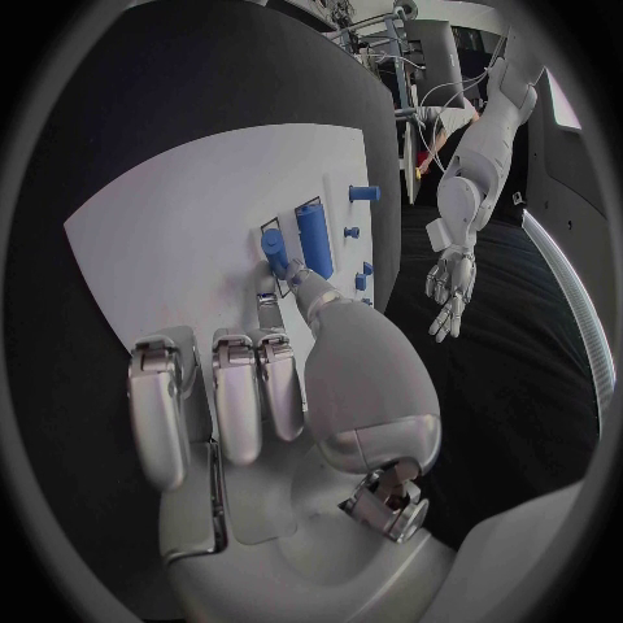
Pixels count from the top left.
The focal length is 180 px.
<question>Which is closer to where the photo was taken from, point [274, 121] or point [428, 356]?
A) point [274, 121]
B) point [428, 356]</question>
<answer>A</answer>
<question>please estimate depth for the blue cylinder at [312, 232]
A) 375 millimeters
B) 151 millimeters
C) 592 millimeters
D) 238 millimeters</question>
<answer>B</answer>
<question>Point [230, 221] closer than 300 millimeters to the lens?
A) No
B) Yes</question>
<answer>B</answer>
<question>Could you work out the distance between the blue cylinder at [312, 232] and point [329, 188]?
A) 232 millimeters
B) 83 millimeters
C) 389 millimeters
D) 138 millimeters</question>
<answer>B</answer>
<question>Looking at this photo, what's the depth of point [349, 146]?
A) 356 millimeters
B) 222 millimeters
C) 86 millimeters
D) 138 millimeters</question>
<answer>B</answer>
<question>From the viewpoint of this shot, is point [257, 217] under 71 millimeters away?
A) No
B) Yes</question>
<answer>A</answer>
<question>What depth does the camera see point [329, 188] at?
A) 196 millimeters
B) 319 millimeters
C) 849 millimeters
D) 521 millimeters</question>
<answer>A</answer>
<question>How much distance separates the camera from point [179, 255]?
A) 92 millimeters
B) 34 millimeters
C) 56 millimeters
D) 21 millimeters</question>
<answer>A</answer>
